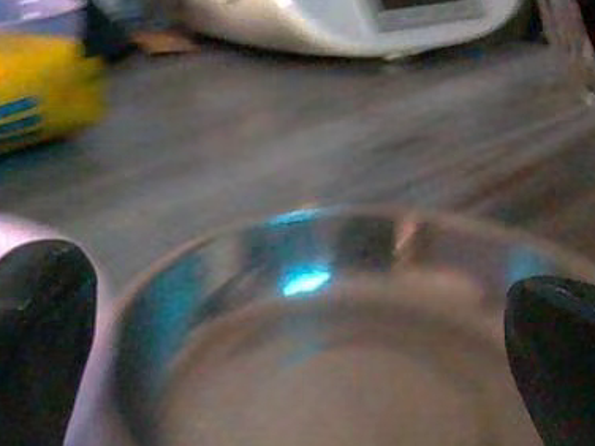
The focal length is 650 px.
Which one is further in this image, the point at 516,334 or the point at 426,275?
the point at 426,275

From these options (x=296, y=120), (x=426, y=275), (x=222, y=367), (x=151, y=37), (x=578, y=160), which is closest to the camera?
(x=222, y=367)

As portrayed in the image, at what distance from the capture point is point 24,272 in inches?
3.31

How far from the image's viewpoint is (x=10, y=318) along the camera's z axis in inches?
2.80

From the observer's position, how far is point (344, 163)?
1.135ft

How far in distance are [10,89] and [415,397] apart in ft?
0.865

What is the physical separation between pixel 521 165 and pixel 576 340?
0.282m

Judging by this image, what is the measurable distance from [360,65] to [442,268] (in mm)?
318

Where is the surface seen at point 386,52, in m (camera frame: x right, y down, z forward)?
(0.071, -0.137, 0.527)

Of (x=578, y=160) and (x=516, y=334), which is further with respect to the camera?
(x=578, y=160)

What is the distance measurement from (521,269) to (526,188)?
11.8 centimetres

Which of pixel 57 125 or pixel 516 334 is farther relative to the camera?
pixel 57 125

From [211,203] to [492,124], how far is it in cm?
20.1

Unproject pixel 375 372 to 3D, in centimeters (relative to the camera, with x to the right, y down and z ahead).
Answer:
(2.3, 4.4, 18.9)

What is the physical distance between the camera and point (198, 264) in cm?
20.7

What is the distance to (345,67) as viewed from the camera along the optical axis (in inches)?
19.76

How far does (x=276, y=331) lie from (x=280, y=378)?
0.021 metres

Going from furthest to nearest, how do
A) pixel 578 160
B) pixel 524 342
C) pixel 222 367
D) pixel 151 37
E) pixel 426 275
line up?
pixel 151 37, pixel 578 160, pixel 426 275, pixel 222 367, pixel 524 342

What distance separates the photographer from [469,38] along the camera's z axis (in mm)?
568

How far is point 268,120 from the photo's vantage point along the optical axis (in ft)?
1.321

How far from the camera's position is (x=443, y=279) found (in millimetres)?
219

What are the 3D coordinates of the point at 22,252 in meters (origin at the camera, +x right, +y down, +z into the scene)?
(-0.040, 0.004, 0.091)

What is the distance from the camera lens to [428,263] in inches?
8.72
